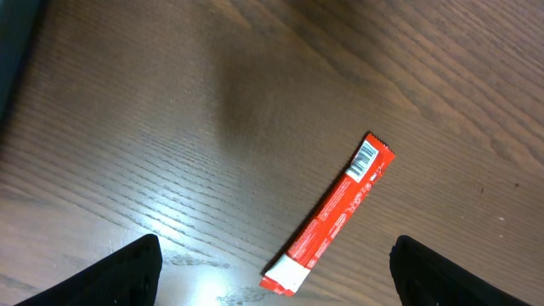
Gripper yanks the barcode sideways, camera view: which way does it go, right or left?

left

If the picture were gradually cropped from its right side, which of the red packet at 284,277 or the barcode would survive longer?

the red packet

